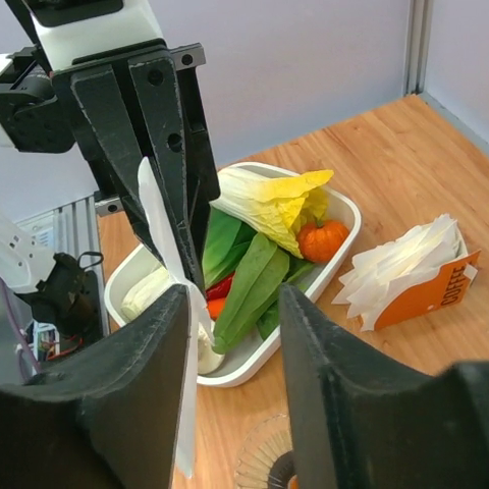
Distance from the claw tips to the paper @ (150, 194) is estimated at 3.5 inches.
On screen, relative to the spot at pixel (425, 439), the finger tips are higher.
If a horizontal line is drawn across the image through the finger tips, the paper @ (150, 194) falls above it.
